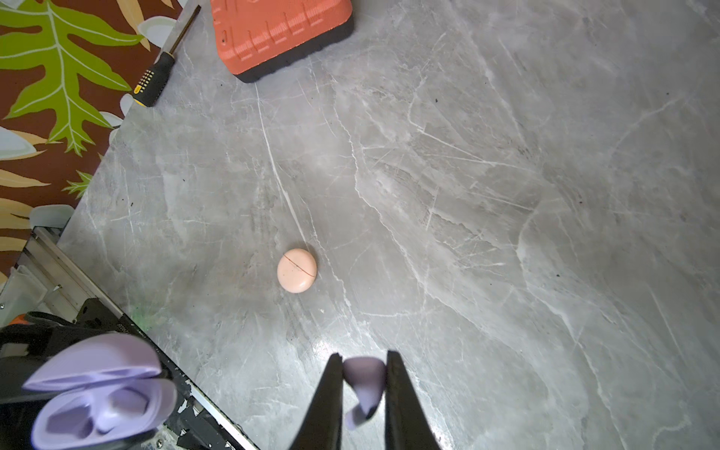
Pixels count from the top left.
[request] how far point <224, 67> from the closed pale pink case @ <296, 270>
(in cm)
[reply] roughly 34.1 cm
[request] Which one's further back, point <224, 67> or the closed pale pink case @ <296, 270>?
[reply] Point <224, 67> sits farther back.
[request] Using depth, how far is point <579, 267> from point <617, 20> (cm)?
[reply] My estimate is 25.9 cm.
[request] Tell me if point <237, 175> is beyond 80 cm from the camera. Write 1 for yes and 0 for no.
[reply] 0
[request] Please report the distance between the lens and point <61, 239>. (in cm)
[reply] Looks like 44.3 cm.
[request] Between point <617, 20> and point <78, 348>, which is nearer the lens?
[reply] Point <78, 348> is closer.
